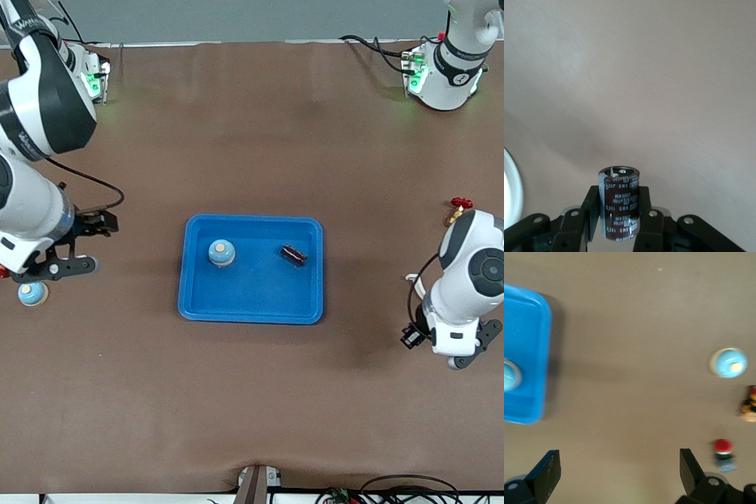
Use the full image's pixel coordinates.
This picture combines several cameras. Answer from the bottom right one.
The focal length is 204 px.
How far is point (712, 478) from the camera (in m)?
0.11
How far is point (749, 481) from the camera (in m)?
0.55
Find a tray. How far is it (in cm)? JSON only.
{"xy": [522, 320], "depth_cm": 38.1}
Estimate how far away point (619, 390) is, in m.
0.44
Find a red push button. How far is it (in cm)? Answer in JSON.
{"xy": [724, 454], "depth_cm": 48.3}
